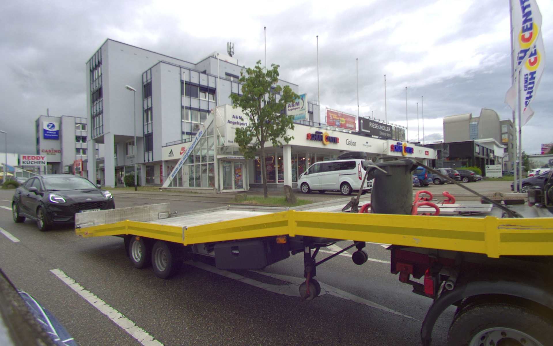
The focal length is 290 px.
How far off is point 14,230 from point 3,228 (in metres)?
0.79

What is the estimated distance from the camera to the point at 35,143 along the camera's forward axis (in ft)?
248

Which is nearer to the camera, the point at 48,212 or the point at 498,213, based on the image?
the point at 498,213

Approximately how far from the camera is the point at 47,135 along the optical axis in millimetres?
69479

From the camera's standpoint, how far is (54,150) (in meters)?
70.7

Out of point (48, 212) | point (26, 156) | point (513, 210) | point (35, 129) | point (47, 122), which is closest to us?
point (513, 210)

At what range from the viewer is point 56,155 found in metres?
71.0

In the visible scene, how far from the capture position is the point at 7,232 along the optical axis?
7.75 meters

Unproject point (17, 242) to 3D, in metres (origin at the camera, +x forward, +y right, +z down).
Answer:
(6.49, -5.76, 1.55)

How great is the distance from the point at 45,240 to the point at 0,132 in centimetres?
5503

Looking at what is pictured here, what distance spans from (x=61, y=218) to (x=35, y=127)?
89.6 m

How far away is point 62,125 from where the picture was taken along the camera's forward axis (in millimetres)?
70207

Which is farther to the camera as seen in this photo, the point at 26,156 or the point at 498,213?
the point at 26,156

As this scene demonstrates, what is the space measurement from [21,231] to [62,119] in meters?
77.5

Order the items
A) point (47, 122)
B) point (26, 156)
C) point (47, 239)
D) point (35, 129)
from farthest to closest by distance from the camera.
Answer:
1. point (35, 129)
2. point (47, 122)
3. point (26, 156)
4. point (47, 239)

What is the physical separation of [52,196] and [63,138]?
77059 millimetres

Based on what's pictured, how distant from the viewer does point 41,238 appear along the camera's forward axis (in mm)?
6868

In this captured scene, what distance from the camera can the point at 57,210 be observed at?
747 cm

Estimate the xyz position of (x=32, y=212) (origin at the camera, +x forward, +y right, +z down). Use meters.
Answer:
(8.21, -6.84, 1.14)

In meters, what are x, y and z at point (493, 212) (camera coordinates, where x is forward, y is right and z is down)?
(2.21, 1.70, 0.31)

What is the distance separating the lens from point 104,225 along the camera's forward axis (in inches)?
250

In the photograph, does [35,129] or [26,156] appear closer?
[26,156]

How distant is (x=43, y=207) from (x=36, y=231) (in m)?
0.71
